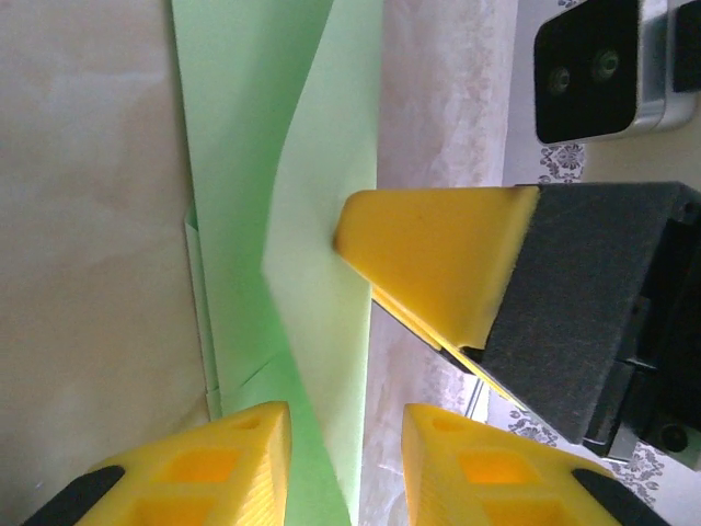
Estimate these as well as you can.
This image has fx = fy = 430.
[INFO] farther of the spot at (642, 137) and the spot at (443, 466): the spot at (642, 137)
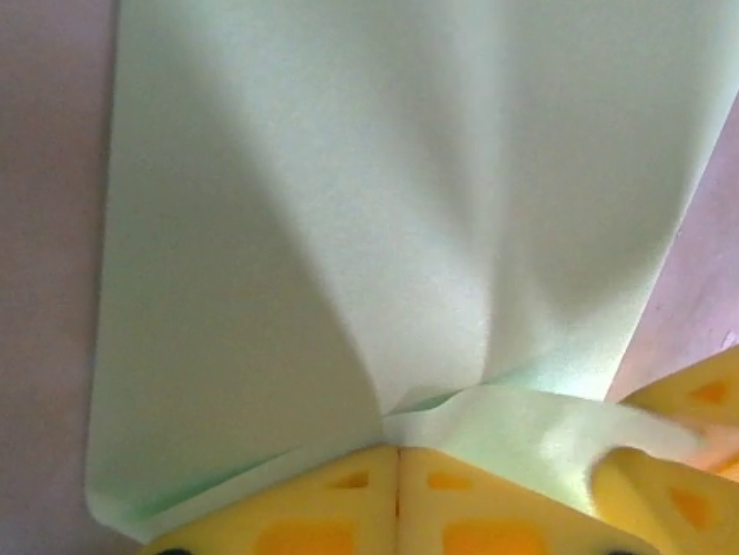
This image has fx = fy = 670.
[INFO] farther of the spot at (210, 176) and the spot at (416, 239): the spot at (416, 239)
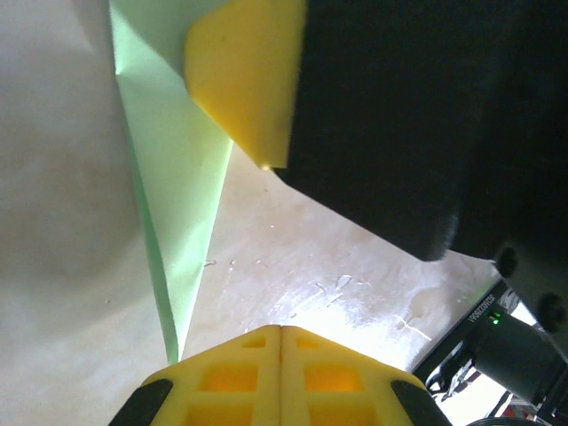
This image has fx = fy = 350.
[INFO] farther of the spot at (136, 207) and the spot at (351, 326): the spot at (351, 326)
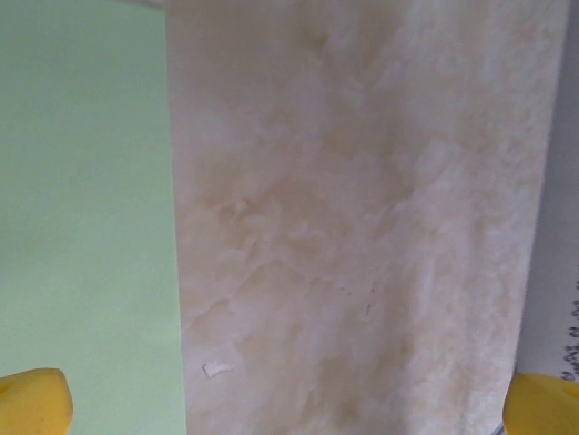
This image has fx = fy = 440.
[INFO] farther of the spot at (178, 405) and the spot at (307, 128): the spot at (307, 128)
